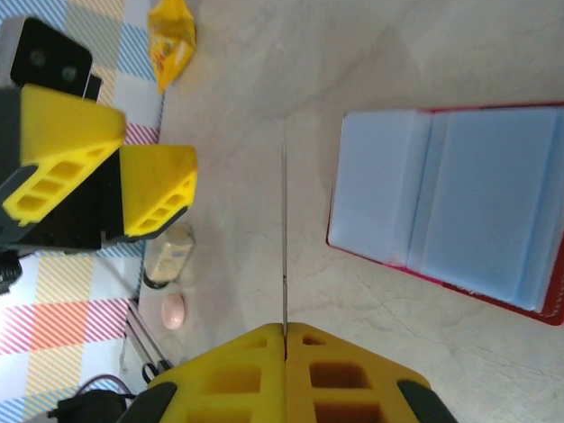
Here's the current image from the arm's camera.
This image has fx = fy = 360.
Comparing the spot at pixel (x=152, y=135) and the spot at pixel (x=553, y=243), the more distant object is the spot at pixel (x=152, y=135).
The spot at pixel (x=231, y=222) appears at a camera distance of 410 mm.
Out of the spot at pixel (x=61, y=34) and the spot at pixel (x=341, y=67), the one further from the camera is the spot at pixel (x=341, y=67).
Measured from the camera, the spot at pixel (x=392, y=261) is 225 mm away.
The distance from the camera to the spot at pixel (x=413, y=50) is 236 mm.
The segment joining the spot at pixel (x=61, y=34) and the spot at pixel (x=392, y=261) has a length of 242 mm.
